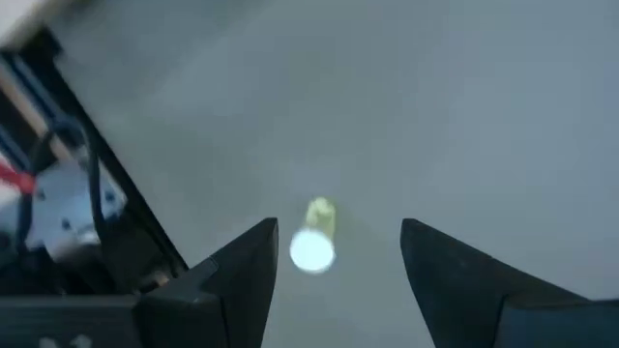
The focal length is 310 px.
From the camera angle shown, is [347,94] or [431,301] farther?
[347,94]

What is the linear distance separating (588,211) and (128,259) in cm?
32.7

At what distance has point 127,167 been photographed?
0.835 ft

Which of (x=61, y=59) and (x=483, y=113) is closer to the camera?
(x=483, y=113)

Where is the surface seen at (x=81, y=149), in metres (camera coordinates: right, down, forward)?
(-0.179, -0.021, 0.241)

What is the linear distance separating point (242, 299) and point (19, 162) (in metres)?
0.28

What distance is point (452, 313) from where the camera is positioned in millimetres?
75

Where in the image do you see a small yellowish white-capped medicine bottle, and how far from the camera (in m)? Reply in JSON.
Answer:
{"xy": [314, 238], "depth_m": 0.184}

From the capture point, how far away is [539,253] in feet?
0.77

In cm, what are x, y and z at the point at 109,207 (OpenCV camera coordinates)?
(-15.9, 2.4, 24.4)

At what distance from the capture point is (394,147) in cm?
22.1

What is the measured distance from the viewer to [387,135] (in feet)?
0.72

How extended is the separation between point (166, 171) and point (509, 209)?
0.26m

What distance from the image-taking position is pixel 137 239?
23.7cm

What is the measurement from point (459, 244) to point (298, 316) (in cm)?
23.5

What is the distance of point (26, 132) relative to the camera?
9.48 inches

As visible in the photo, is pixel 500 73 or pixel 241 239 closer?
pixel 241 239

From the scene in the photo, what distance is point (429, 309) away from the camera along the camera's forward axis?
3.37 inches
